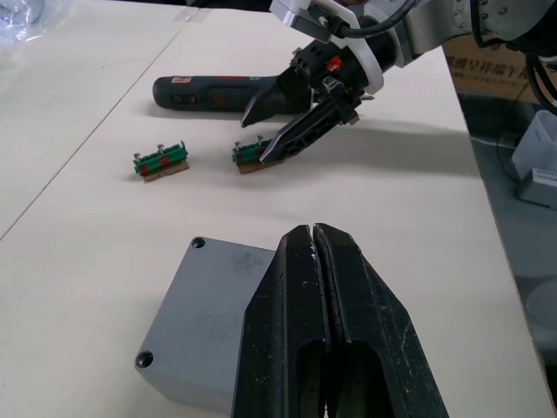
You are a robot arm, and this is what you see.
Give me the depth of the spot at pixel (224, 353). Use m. Approximately 0.16 m.
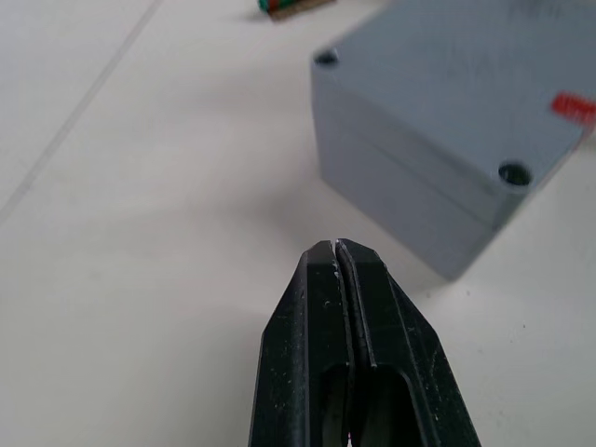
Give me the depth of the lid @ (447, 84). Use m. Approximately 0.11 m.
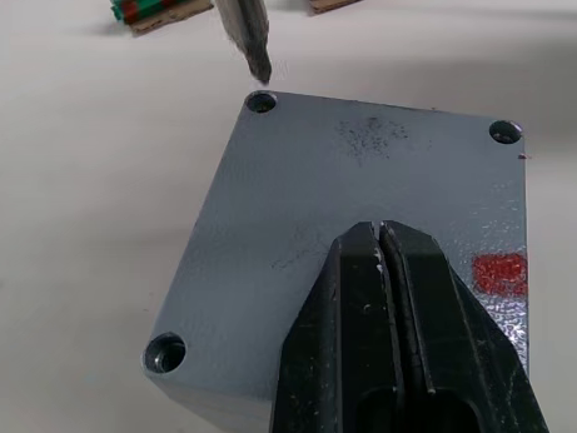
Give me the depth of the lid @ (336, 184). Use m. Approximately 0.11 m.
